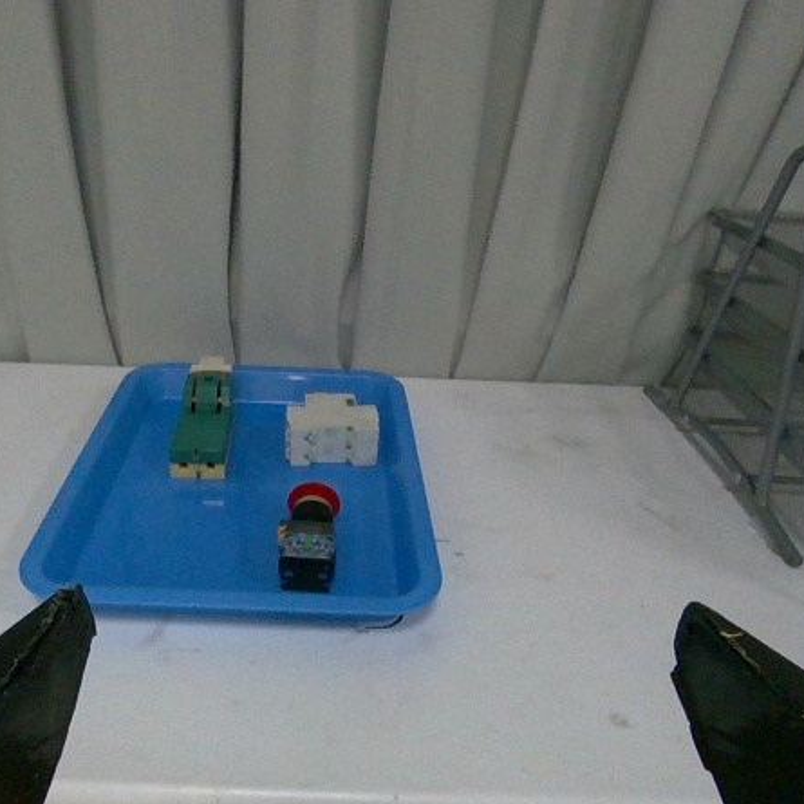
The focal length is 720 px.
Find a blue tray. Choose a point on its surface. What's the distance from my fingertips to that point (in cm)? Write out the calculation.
Where the fingertips would meet: at (369, 596), depth ~ 10.2 cm
Blue tray: at (118, 524), depth ~ 52.9 cm
Ahead = object depth - fingertip depth = 52.9 - 10.2 = 42.7 cm
Right of the fingertips ~ -14.7 cm
Down from the fingertips ~ 3.8 cm
Total distance = sqrt(ahead**2 + right**2 + down**2) = sqrt(42.7**2 + (-14.7)**2 + 3.8**2) = 45.3 cm
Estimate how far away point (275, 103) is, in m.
0.598
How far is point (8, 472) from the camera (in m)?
0.585
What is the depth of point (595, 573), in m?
0.502
